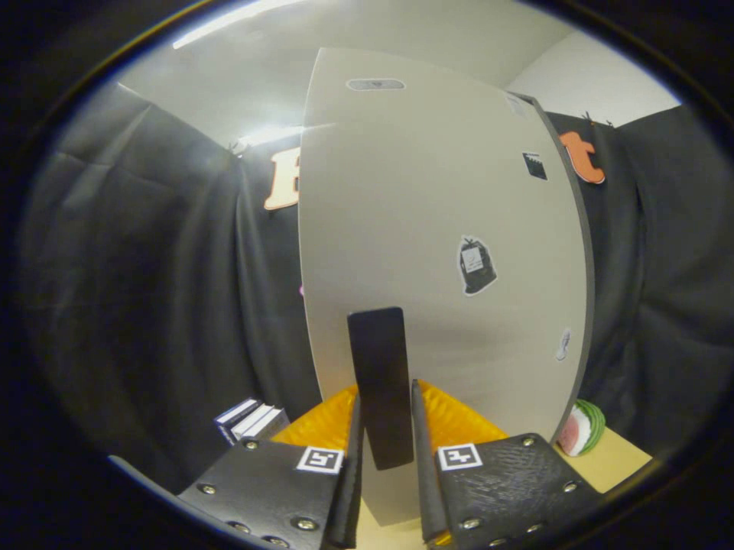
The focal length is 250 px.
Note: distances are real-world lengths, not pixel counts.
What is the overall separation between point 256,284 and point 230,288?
119 millimetres

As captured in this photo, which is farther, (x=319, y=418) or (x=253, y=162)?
(x=253, y=162)

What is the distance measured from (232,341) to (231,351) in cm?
5.0

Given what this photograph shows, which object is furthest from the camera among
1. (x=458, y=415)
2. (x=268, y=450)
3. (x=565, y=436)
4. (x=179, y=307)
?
(x=179, y=307)

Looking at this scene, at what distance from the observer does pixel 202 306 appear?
29.85 inches

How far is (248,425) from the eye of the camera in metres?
0.401

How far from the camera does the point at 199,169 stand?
2.326 ft

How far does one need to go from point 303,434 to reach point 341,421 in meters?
0.020

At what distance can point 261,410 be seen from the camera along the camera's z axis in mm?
479

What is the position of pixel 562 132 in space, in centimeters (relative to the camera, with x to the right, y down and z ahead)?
(71.5, -65.1, 57.4)

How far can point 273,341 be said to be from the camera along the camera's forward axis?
2.849ft

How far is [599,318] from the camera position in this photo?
1.857ft

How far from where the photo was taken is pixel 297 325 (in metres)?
0.856

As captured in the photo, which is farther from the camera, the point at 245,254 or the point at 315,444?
the point at 245,254

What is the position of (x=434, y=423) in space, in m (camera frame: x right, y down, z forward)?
(0.029, 0.077, 0.091)

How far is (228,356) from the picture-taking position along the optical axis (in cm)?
82.8

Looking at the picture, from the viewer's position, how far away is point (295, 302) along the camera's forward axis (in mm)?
863

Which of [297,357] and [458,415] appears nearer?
[458,415]

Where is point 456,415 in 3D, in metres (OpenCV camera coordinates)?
(0.040, 0.076, 0.095)

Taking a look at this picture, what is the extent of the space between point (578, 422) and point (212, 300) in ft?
4.061

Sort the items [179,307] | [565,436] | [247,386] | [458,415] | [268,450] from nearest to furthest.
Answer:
[268,450] < [458,415] < [565,436] < [179,307] < [247,386]

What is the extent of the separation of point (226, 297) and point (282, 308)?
244mm

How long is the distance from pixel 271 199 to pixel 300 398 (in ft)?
2.945
